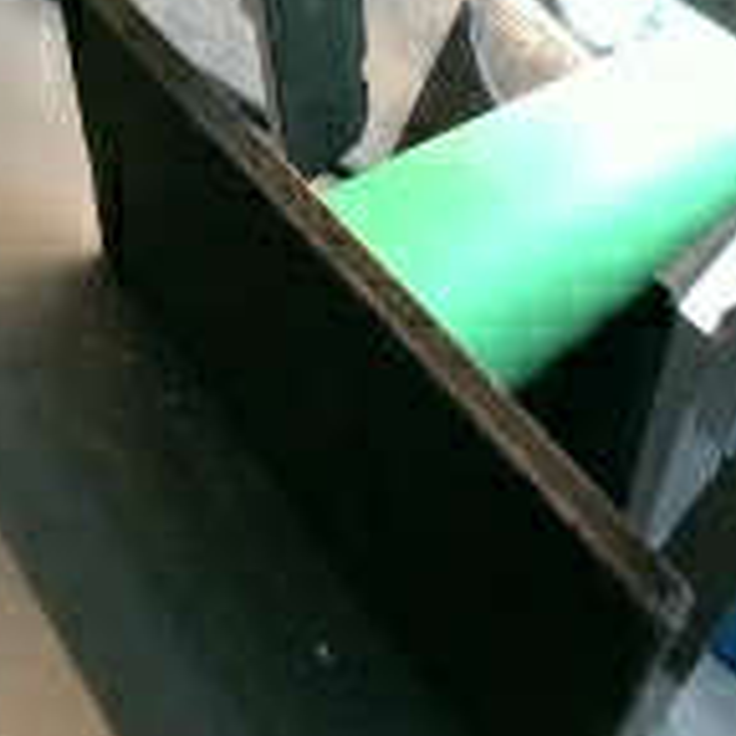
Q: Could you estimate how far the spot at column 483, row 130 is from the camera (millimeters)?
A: 146 mm
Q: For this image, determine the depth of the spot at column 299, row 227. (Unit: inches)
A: 4.1 in
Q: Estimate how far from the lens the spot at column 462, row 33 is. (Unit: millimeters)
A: 208 mm
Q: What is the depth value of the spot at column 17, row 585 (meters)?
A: 0.086 m
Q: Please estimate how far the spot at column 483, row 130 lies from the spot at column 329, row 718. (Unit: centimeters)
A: 8.4 cm
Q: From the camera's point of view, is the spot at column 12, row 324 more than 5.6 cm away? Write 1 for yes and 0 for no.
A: 1
